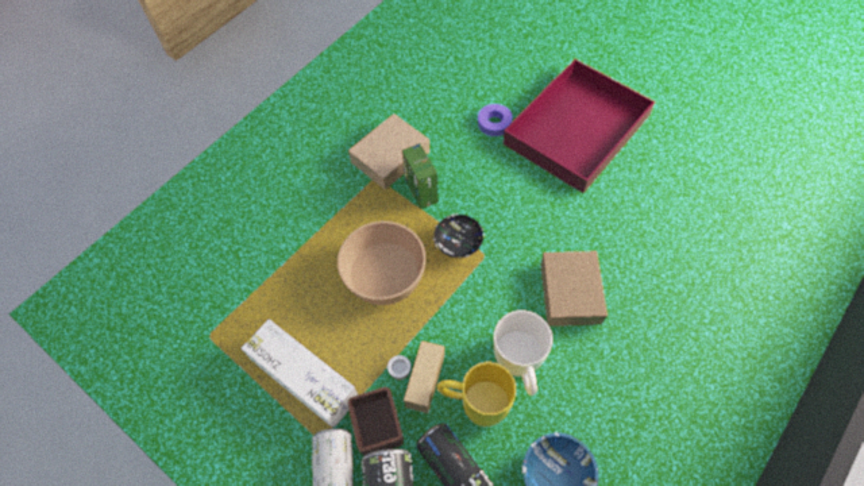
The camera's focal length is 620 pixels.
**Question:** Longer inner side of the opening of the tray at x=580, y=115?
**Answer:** About 9 inches.

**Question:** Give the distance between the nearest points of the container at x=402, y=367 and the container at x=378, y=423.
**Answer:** About 1 inch.

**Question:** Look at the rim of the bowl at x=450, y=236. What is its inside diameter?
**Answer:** About 3 inches.

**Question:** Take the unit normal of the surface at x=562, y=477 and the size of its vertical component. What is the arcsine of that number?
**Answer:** About 90°.

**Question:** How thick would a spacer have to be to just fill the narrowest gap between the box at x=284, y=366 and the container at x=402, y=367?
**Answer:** About 2 inches.

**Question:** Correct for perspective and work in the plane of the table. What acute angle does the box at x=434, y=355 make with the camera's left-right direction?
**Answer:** About 75°.

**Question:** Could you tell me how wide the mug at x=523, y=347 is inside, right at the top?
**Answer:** About 3 inches.

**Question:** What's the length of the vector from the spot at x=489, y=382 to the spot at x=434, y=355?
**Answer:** About 4 inches.

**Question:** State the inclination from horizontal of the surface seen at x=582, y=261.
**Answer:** About 0°.

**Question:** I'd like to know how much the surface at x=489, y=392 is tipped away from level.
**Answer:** About 0°.

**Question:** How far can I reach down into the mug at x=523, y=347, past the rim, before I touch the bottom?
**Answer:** About 3 inches.

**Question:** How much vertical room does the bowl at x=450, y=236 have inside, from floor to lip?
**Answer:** About 1 inch.

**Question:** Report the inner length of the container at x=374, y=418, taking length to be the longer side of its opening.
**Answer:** About 3 inches.

